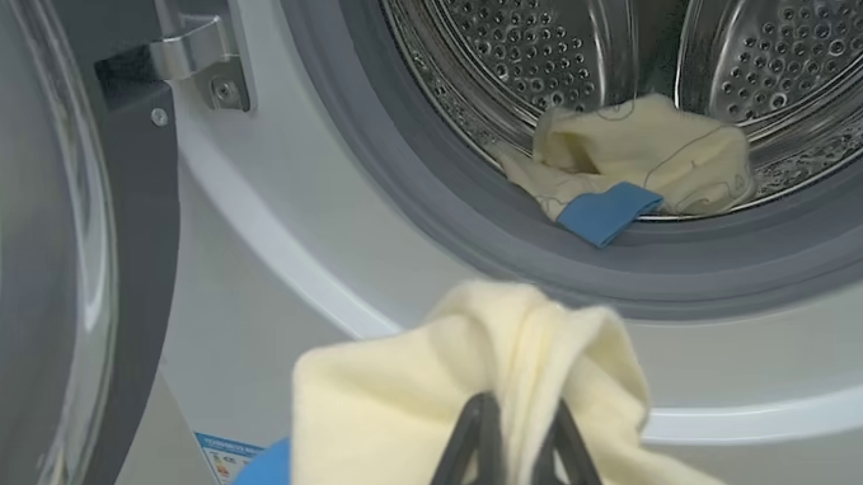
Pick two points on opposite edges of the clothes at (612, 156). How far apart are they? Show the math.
True span ≈ 14.5 cm
Edge pixels: (496, 160), (749, 152)
Span in pixels = √((749 - 496)² + (160 - 152)²) = 253 px
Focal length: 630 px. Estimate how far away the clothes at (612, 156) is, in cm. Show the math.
Depth = focal length × true span / span in pixels = 630 × 14.5 / 253 = 36.1 cm
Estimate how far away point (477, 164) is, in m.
0.341
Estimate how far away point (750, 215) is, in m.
0.338
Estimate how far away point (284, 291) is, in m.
0.323
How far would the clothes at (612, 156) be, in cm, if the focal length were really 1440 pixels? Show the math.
Depth = focal length × true span / span in pixels = 1440 × 14.5 / 253 = 82.5 cm
